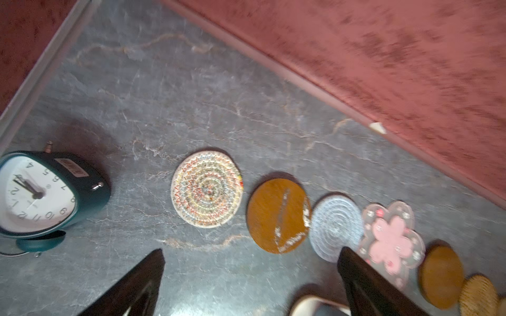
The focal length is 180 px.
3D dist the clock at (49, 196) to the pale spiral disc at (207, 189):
16.5 centimeters
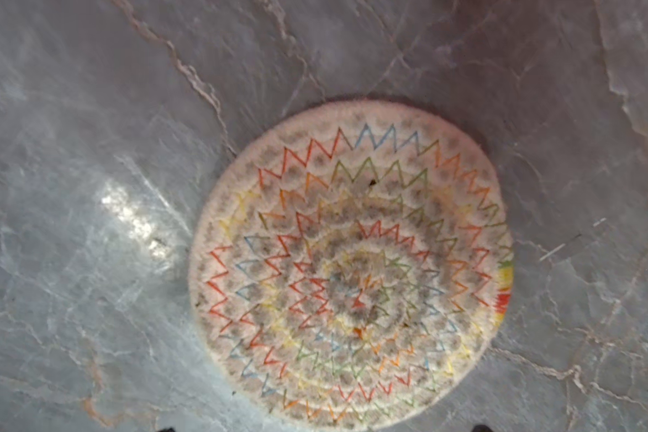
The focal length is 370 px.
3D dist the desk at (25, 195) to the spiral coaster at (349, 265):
9.7 centimeters
